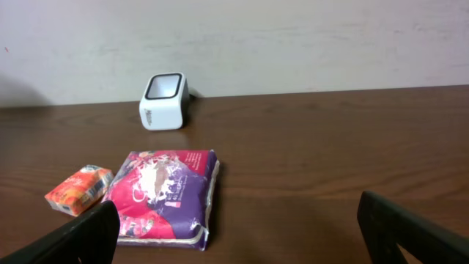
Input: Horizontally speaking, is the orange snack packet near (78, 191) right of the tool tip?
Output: No.
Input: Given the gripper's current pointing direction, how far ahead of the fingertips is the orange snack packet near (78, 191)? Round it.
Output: 0.19 m.
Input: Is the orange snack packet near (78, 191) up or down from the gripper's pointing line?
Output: Down.
